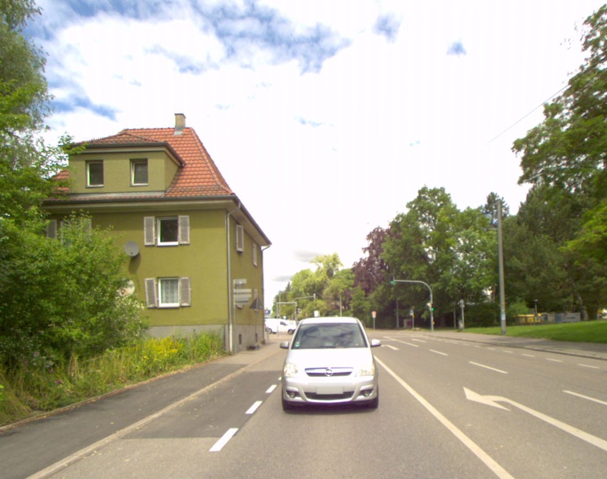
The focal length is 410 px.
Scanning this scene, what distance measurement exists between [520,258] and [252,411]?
44.5 metres

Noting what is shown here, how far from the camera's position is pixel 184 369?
1302 cm

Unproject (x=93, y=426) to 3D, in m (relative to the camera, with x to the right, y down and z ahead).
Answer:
(-3.45, 3.05, 6.58)

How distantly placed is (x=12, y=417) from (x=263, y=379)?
6.15 m

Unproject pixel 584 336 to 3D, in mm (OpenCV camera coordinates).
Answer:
(15723, 5298, 21496)

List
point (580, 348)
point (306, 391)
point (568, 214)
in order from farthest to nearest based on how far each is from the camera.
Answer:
point (568, 214) > point (580, 348) > point (306, 391)

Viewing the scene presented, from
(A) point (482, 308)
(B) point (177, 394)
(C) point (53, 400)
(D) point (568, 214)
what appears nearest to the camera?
(C) point (53, 400)

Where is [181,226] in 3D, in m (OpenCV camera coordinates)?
(-5.33, -0.46, 19.24)

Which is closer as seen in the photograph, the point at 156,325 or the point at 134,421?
the point at 134,421

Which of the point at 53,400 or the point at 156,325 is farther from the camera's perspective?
the point at 156,325

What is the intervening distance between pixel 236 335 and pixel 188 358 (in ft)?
15.4

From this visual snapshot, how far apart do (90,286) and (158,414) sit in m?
4.36

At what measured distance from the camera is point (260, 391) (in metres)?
9.39

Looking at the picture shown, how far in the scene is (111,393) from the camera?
9087 mm

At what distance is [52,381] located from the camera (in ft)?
27.9

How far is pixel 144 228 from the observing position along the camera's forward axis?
19374mm

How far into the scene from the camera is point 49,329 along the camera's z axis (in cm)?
858

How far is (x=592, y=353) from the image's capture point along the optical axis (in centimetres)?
1546

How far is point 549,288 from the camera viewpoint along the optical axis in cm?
4048

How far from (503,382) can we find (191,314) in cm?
1334

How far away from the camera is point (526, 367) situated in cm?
1240

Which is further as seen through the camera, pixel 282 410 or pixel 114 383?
pixel 114 383

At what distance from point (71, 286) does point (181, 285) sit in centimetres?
909
